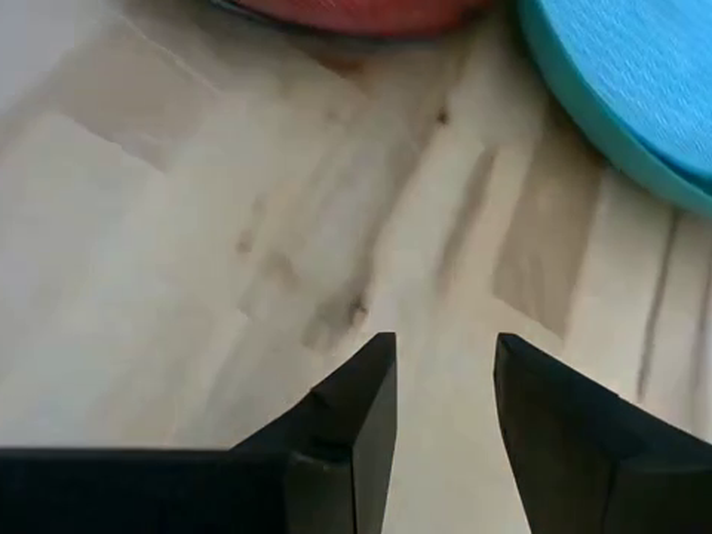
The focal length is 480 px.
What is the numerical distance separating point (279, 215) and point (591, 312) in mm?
154

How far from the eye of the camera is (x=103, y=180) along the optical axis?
17.0 centimetres

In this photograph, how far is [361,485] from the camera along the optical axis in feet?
0.21

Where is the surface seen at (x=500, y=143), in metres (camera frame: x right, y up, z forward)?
(0.073, 0.063, 0.239)

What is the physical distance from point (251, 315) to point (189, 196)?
4.9 centimetres

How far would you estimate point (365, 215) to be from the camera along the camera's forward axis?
0.20 meters

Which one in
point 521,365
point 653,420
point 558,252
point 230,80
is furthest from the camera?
point 558,252

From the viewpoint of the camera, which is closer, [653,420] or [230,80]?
[653,420]

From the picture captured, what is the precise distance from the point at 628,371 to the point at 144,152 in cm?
23.1

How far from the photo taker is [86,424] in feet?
0.48

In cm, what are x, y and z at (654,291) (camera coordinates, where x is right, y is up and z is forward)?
(15.9, -1.3, 24.4)

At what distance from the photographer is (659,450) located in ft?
0.18

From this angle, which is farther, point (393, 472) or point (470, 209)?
point (470, 209)

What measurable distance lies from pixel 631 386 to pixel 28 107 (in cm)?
27.1

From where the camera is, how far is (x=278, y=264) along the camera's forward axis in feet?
0.59

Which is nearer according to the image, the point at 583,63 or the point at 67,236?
the point at 67,236

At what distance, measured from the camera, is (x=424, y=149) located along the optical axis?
0.726ft

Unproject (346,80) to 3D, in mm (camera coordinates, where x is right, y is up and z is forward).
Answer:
(-4, 84, 218)

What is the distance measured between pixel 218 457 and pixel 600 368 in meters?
0.22

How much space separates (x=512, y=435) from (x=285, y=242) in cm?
11.9

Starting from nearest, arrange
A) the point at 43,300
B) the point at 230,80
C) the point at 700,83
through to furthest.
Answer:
the point at 43,300 → the point at 230,80 → the point at 700,83

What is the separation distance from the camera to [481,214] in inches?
8.69

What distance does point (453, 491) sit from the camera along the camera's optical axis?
0.18m
